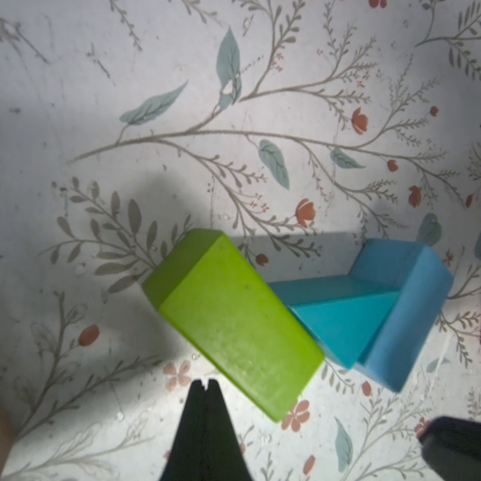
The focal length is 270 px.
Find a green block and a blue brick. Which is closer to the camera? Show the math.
Green block: at (204, 287), depth ≈ 7.9 cm
Blue brick: at (340, 306), depth ≈ 10.0 cm
Depths: 7.9 < 10.0
Answer: green block
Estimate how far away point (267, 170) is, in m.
0.115
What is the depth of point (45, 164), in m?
0.086
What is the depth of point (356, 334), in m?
0.103
